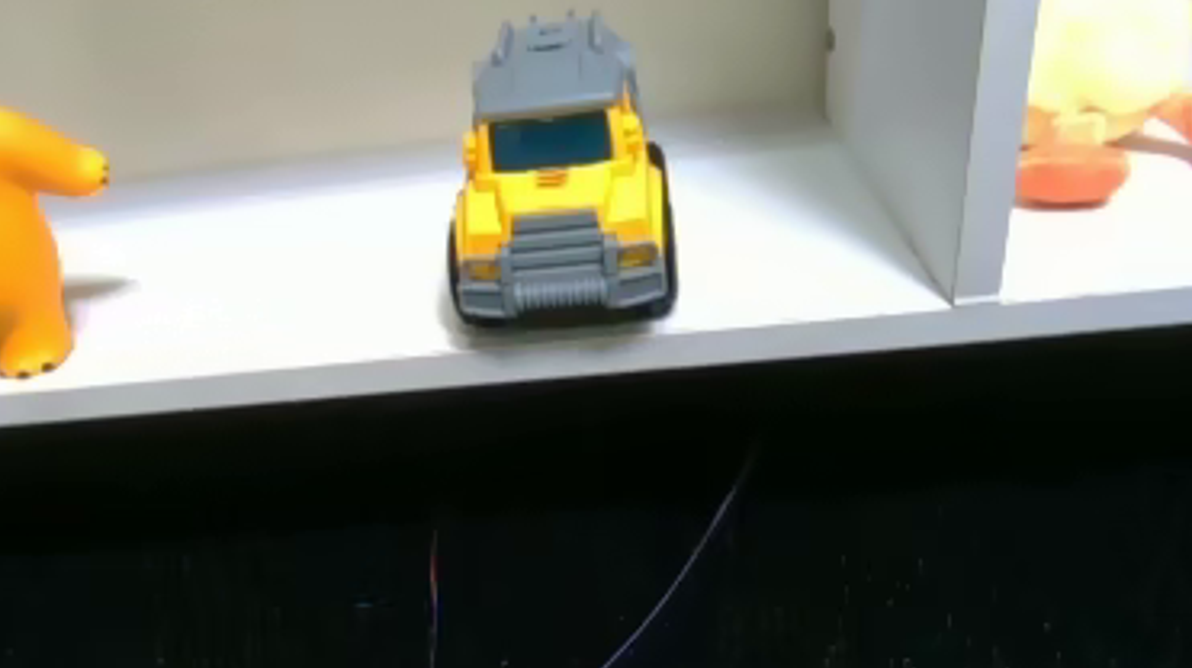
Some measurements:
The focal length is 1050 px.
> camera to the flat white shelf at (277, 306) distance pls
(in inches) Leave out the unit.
13
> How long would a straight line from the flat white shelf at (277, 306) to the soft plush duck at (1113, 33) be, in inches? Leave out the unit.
11
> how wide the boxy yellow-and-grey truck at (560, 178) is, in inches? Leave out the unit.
2
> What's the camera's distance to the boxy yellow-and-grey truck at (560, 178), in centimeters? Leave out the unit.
27
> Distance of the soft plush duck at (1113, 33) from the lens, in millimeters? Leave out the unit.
308
